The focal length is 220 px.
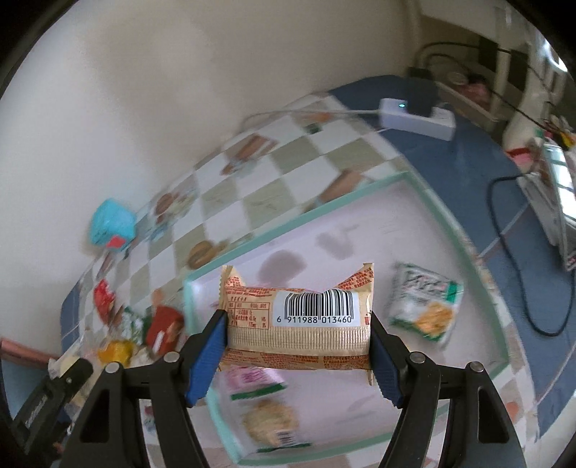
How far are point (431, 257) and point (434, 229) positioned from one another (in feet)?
0.108

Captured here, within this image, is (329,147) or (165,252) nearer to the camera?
(329,147)

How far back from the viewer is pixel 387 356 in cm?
7.2

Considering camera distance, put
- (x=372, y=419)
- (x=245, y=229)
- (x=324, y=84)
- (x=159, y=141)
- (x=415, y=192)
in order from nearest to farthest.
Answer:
1. (x=372, y=419)
2. (x=415, y=192)
3. (x=245, y=229)
4. (x=159, y=141)
5. (x=324, y=84)

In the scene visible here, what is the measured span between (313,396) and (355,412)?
45mm

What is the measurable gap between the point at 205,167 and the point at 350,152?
0.821 feet

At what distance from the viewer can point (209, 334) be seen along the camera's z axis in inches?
3.31

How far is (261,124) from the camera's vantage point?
0.344 m

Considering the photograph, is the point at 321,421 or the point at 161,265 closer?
the point at 321,421

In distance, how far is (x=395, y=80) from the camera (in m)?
0.315

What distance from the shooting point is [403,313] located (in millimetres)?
162

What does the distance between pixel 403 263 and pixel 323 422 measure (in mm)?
171

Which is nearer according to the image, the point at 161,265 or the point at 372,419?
the point at 372,419

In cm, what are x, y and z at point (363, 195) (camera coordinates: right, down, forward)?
(7.6, -6.2, 22.1)

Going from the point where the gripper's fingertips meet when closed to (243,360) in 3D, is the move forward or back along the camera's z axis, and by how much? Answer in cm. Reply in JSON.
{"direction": "back", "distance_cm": 2.6}

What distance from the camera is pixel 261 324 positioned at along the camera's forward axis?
9.7 cm

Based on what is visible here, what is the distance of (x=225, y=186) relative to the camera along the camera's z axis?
1.062 feet

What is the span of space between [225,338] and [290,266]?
0.147 metres

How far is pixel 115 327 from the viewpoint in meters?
0.307

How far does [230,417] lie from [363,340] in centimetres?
20.3

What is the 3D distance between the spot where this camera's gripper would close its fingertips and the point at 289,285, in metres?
0.102

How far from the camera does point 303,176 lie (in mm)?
281

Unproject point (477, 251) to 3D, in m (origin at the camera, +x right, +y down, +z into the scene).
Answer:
(0.201, -0.002, 0.177)

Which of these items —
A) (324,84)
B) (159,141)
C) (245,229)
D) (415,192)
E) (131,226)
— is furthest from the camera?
(131,226)

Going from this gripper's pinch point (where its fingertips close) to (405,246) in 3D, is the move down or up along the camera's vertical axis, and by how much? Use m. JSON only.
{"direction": "up", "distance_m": 0.045}

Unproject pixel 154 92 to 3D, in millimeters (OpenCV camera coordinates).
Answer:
(-221, -260, 233)

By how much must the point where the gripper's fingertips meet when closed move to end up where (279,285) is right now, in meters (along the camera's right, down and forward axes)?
(-0.014, -0.003, 0.105)
